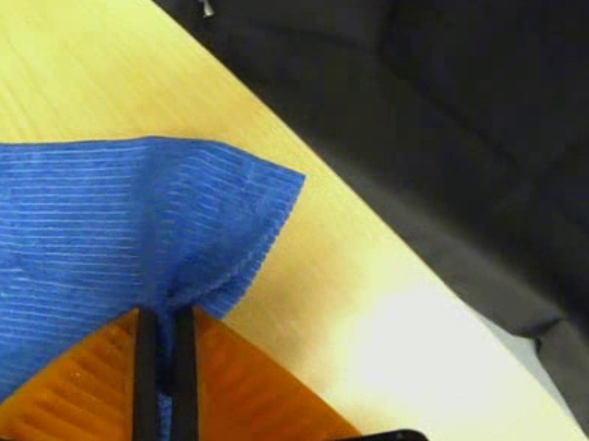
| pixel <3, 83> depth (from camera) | 6.6 in |
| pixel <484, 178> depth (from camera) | 25.5 in |
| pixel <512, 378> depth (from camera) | 5.9 in |
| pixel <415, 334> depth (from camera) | 5.9 in |
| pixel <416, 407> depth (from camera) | 5.6 in |
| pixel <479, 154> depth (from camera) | 24.6 in |
